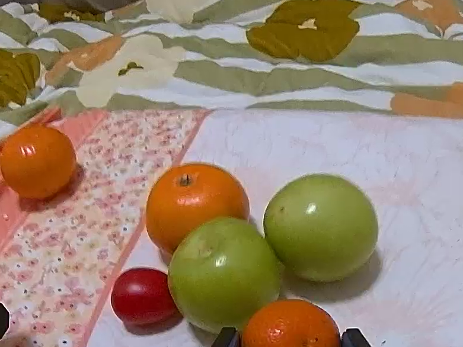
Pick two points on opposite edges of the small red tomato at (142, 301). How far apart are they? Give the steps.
Physical size ~ 3.0 cm
Endpoints: (132, 268), (149, 324)
Apparent size = sqrt((149 - 132)**2 + (324 - 268)**2) = 59 px
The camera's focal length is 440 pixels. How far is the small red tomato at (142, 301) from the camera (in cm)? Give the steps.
Depth = focal length * physical size / apparent size = 440 * 3.0 / 59 = 22.4 cm
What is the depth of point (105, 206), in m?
0.298
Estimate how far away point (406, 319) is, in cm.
21.1
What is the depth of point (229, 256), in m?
0.191
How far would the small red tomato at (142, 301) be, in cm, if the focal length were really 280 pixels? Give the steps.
Depth = focal length * physical size / apparent size = 280 * 3.0 / 59 = 14.2 cm
